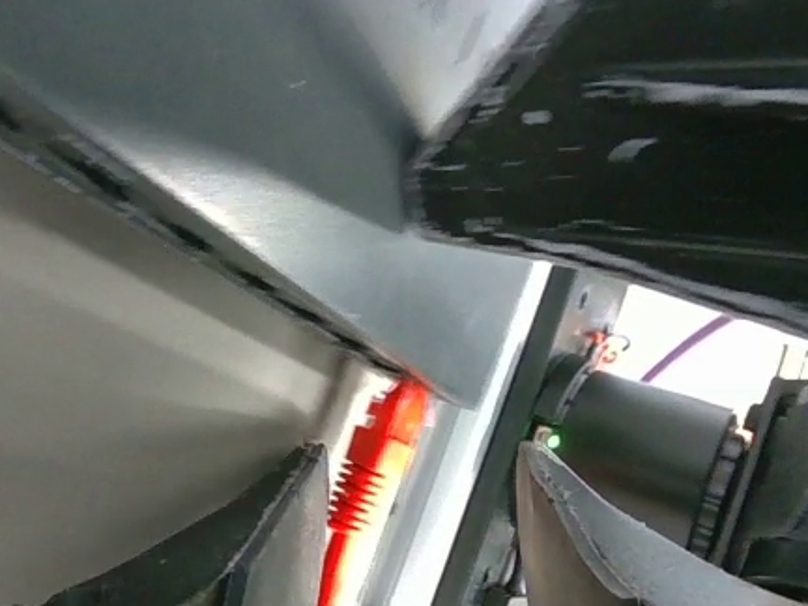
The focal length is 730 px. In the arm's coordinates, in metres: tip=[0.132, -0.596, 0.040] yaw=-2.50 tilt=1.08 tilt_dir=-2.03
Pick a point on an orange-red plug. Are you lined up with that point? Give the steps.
Orange-red plug: pixel (375, 455)
Where the gripper would land if it went straight down: (396, 452)
Error right in the picture ≈ -0.005 m
Error up in the picture ≈ 0.001 m
Picture right, in the arm's axes = (cos(yaw), sin(yaw)) = (cos(-2.50), sin(-2.50)) = (-0.801, -0.598)
Picture up, in the arm's axes = (-sin(yaw), cos(yaw)) = (0.598, -0.801)
Move = error right × picture right + error up × picture up = -0.005 × (-0.801, -0.598) + 0.001 × (0.598, -0.801) = (0.005, 0.002) m
Target = tip + move = (0.132, -0.596) + (0.005, 0.002) = (0.137, -0.594) m
Distance to move = √(0.005² + 0.002²) = 0.005 m
Lined up (within 0.02 m)? 0.005 < 0.02, so yes
